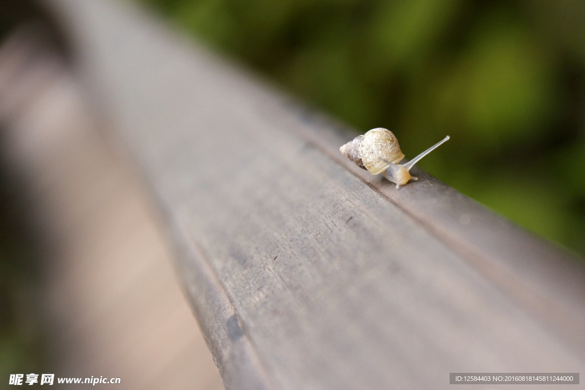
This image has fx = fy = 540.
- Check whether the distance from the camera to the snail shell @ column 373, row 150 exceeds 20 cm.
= no
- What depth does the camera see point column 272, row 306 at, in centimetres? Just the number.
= 7
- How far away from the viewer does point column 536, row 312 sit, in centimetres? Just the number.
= 6
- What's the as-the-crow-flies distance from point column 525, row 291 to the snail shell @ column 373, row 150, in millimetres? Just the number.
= 46
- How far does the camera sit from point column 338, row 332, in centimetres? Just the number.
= 7
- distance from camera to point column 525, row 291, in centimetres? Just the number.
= 6
